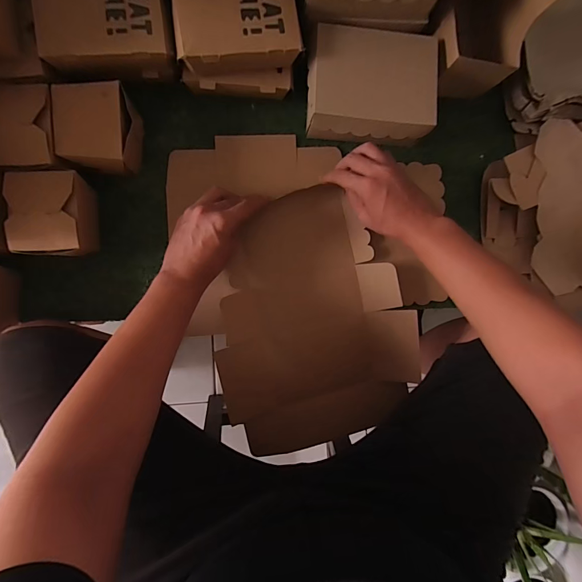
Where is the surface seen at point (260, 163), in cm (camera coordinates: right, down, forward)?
(-4.7, -19.5, 55.8)

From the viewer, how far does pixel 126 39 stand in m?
0.432

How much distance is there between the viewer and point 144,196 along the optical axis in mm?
549

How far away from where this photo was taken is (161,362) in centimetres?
38.6

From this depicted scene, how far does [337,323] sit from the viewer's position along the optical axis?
0.576 m

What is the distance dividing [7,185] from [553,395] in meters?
0.624

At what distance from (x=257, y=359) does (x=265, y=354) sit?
0.047 ft

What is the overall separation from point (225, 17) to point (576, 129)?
1.808 feet

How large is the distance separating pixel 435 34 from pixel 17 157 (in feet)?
1.885

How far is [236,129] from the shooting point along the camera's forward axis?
1.833ft

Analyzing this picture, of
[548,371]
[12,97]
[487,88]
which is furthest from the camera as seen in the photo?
[487,88]

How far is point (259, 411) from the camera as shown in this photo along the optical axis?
0.573 m

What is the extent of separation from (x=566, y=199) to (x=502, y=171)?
0.384 feet

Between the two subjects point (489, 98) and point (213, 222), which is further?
point (489, 98)

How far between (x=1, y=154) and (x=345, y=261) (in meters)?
0.464

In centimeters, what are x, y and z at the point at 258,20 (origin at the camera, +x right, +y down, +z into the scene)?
(-3.9, -32.6, 44.0)

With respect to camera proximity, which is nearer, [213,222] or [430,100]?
[213,222]

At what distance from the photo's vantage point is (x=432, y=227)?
1.503ft

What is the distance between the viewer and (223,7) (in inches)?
16.99

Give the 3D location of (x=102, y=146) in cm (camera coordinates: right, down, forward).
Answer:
(-23.9, -18.3, 46.4)

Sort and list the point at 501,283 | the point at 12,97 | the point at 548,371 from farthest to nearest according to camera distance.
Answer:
the point at 12,97 > the point at 501,283 > the point at 548,371

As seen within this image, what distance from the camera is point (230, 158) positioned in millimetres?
549

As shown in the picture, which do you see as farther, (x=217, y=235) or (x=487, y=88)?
(x=487, y=88)
